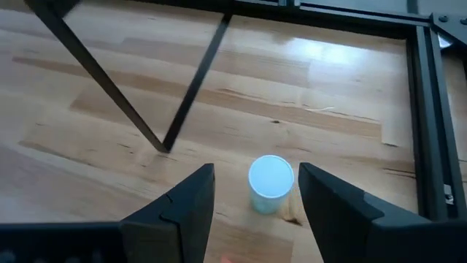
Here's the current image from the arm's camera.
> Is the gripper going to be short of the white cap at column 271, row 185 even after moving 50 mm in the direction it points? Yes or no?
no
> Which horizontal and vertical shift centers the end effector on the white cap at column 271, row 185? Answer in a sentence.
Move 8 mm to the right and 19 mm down to align with the white cap at column 271, row 185.
